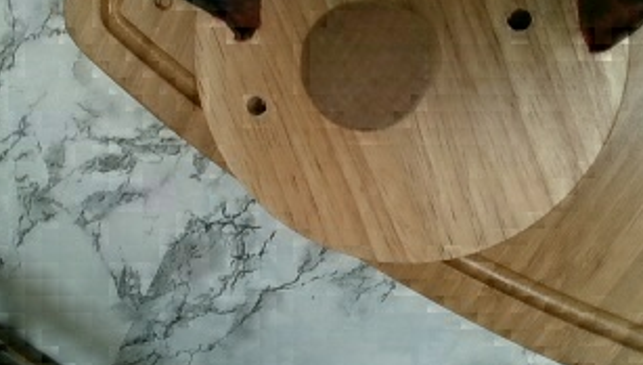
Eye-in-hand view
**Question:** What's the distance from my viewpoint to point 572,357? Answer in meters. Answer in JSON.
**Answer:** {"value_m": 0.247}

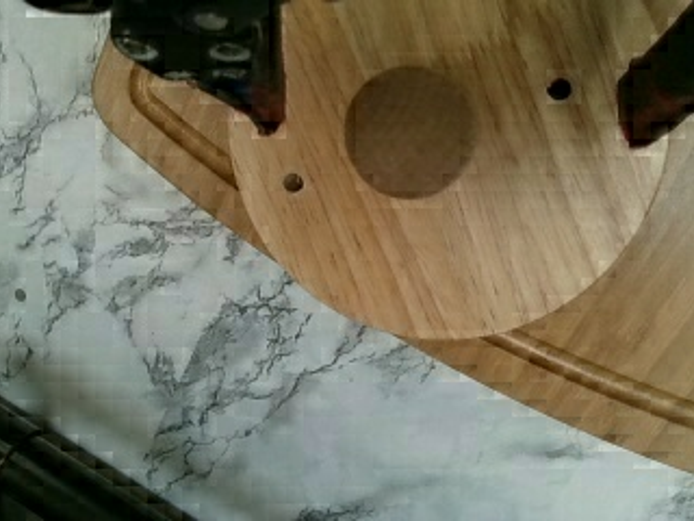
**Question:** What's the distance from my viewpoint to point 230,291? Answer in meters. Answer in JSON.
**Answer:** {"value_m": 0.292}

